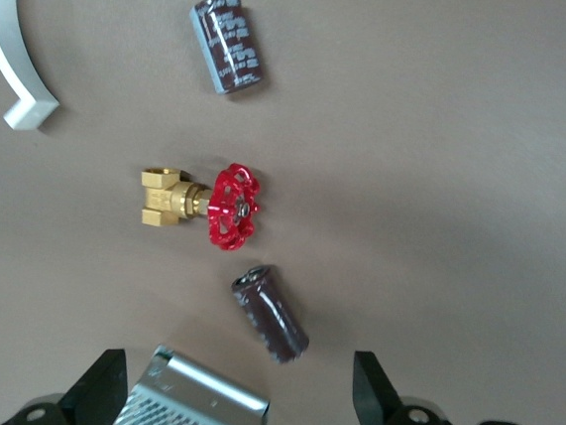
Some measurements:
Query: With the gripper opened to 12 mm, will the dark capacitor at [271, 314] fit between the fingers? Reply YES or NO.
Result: NO
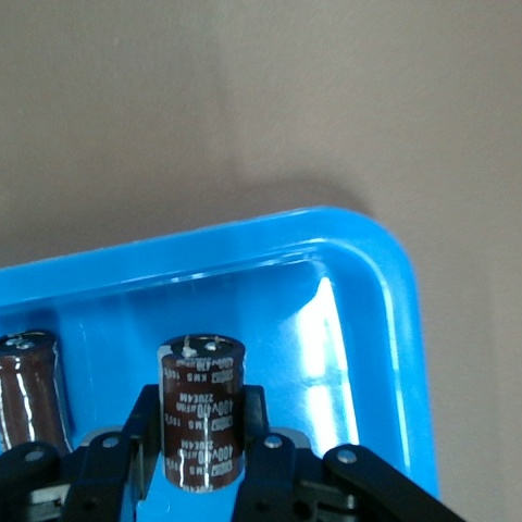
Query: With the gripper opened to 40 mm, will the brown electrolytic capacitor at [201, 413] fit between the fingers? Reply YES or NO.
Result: YES
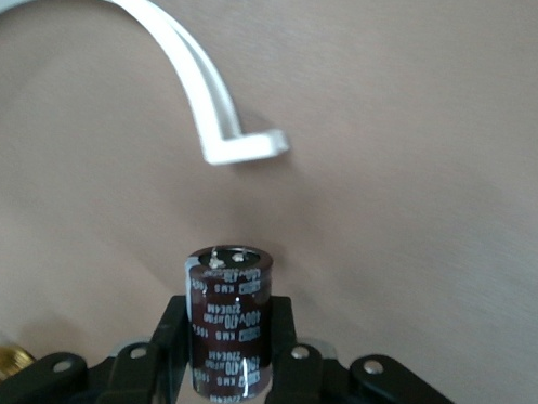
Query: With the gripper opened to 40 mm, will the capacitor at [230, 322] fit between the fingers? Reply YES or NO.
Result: YES
